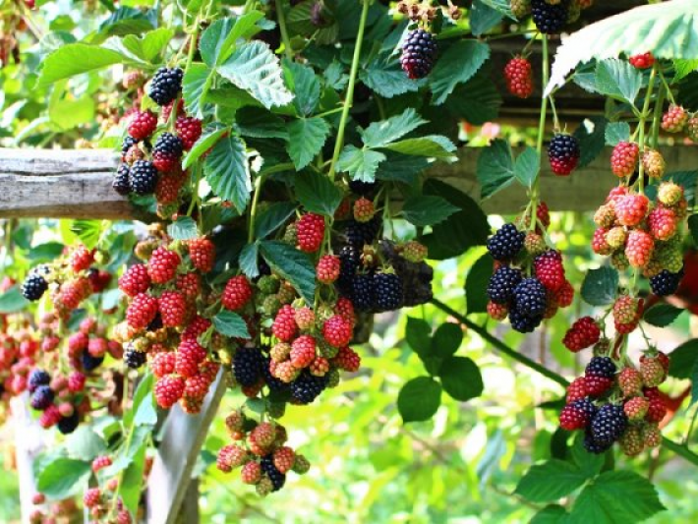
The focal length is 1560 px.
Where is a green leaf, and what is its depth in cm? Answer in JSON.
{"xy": [77, 62], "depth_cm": 86.4}
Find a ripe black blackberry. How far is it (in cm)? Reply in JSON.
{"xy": [418, 53], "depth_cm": 83.3}
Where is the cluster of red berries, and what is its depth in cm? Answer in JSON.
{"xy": [526, 272], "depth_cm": 82.9}
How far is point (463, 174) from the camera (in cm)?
102.6
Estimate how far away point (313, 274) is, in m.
0.850
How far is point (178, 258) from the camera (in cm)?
87.3
